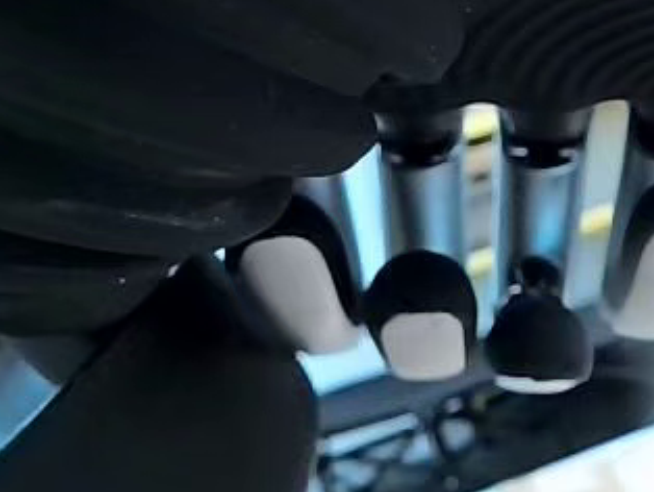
| the spot at (x=307, y=149) camera depth (centimeters) | 6.5 |
| depth to the spot at (x=609, y=59) (centimeters) | 7.6 |
| range to the spot at (x=598, y=119) (centimeters) | 12.1 |
| the spot at (x=321, y=330) distance to camera (centimeters) | 10.4 |
| the spot at (x=530, y=197) observed depth (centimeters) | 11.2 |
| farther from lens, the spot at (x=5, y=267) or the spot at (x=171, y=370) | spot at (x=171, y=370) |
| range the spot at (x=5, y=267) to the spot at (x=307, y=149) (centimeters) | 3.4 |
